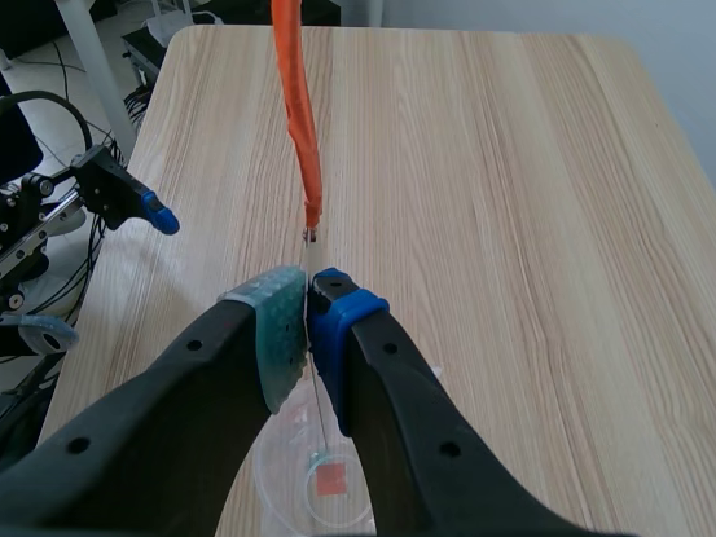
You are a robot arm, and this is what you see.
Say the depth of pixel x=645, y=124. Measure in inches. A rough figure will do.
22 inches
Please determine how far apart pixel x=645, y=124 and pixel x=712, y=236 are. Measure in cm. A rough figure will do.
16 centimetres
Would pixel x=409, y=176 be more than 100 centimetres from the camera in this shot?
No
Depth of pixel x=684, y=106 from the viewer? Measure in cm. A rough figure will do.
80 centimetres
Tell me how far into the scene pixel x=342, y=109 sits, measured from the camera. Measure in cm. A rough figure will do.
57 centimetres
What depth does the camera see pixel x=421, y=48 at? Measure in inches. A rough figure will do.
25 inches
